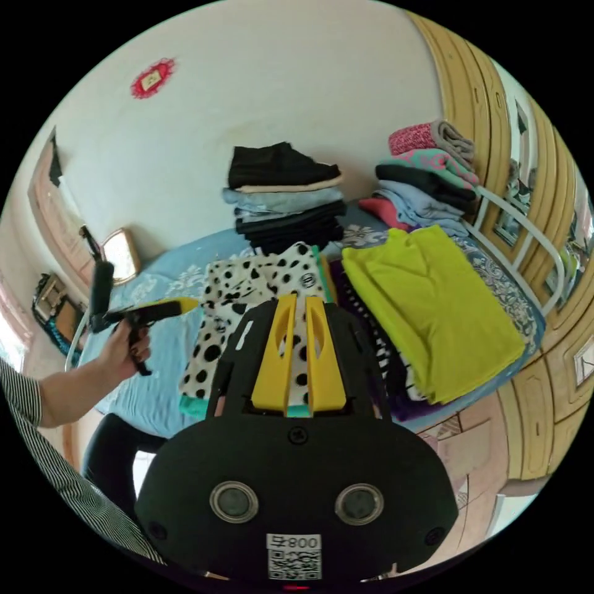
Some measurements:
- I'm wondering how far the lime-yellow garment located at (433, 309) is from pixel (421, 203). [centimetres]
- About 53.0 cm.
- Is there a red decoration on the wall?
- Yes, a red decoration is stuck on the wall.
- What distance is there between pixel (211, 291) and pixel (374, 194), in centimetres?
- Around 92.0 cm.
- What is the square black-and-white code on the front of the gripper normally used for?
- Being scanned to identify something
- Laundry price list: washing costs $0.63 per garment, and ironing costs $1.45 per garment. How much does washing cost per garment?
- $0.63 per garment
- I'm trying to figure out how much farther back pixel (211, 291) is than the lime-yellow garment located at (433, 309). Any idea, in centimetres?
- 15.5 cm more distance.
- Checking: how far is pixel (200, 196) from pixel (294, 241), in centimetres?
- Straight line: 75.8 cm.
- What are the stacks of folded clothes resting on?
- They are on a bed with a blue patterned cover.
